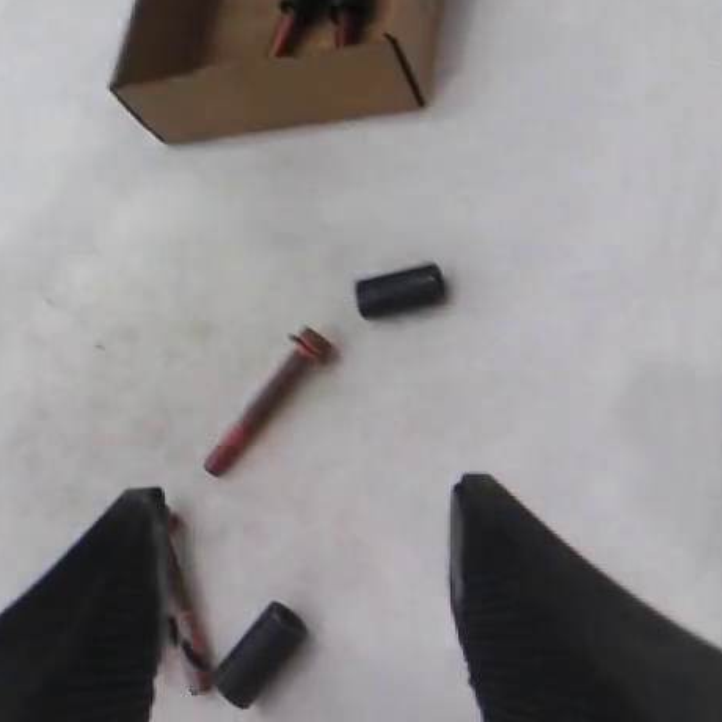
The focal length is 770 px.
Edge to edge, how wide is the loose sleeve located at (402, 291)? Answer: 0.7 inches.
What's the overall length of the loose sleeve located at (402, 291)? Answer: 1.5 inches.
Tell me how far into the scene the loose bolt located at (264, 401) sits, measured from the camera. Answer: 13.6 inches.
